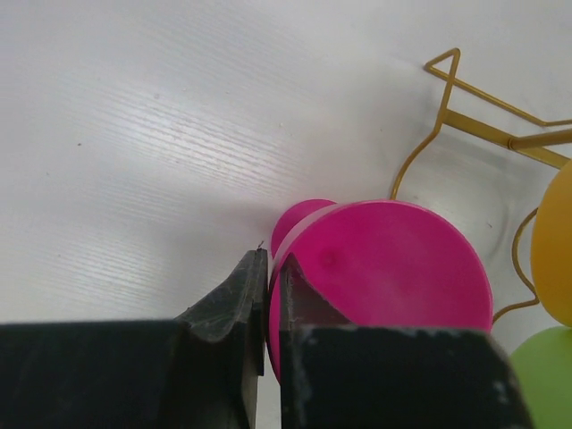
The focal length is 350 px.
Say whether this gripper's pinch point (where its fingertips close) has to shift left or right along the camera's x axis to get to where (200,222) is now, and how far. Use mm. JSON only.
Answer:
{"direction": "left", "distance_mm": 65}

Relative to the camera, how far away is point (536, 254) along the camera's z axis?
0.461ft

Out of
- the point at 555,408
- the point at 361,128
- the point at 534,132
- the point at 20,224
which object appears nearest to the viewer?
the point at 555,408

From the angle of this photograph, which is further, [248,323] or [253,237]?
[253,237]

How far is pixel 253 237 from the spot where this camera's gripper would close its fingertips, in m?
0.14

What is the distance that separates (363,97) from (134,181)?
19.7 centimetres

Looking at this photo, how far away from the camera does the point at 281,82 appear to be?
27.9 cm

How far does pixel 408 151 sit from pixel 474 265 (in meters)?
0.19

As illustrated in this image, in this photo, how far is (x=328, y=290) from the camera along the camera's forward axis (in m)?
0.18

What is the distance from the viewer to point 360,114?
29.8 centimetres

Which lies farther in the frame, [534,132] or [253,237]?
[534,132]

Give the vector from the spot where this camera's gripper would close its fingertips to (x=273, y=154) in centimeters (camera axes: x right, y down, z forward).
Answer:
(-0.9, -6.8, 13.3)

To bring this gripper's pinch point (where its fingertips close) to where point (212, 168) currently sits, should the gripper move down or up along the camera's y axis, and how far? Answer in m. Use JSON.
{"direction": "up", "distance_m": 0.055}

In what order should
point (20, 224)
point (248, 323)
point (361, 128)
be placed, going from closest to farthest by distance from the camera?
1. point (248, 323)
2. point (20, 224)
3. point (361, 128)

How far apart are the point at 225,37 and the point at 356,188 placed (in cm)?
15.9

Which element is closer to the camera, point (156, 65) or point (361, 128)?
point (156, 65)

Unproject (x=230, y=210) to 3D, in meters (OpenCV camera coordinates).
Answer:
(-0.047, -0.006, 0.278)

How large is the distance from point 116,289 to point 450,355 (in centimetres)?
27.6

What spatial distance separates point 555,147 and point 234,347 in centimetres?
42.1

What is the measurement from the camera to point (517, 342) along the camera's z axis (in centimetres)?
36.6

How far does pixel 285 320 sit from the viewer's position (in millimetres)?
77

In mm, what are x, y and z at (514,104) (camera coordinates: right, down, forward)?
(219, -111, 338)

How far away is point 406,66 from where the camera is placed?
1.002ft

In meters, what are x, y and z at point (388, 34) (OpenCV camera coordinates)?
(0.085, -0.158, 0.299)

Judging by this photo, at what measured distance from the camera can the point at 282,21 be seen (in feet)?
0.90

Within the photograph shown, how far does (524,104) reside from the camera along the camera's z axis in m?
0.34

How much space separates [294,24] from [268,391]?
27.2cm
